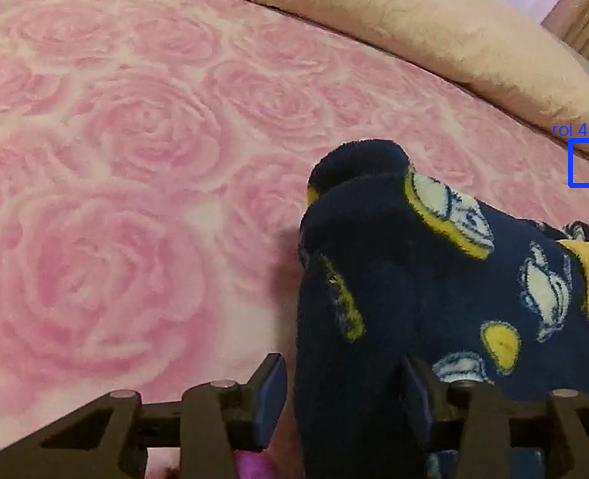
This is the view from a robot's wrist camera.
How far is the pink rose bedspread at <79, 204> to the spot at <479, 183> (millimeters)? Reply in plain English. About 371mm, straight-line.
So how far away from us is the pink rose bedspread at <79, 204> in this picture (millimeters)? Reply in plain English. The pink rose bedspread at <79, 204> sits about 226mm away.
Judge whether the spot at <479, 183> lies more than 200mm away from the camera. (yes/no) Yes.
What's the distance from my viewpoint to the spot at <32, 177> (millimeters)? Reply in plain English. It's 223mm away.
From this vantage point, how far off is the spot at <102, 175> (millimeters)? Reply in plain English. It's about 247mm away.
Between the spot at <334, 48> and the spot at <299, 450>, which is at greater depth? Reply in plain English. I'd go with the spot at <334, 48>.
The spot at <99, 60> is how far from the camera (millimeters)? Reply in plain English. Approximately 327mm.
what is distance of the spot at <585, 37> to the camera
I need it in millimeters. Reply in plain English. 1437mm, roughly.
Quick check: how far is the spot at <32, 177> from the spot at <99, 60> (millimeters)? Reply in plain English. I'd say 150mm.
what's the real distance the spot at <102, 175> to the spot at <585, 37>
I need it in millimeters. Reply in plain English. approx 1891mm
